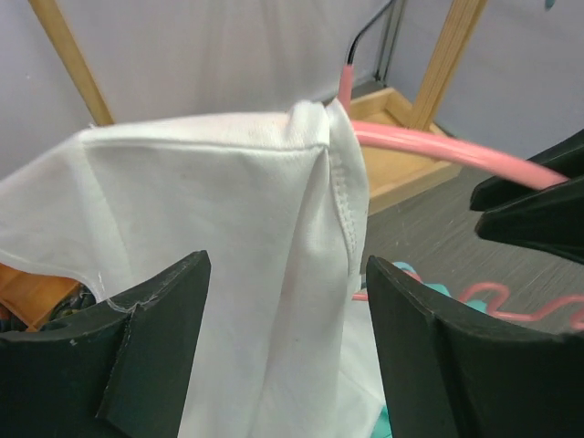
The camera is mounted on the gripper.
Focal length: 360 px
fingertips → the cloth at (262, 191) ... 3.3 cm
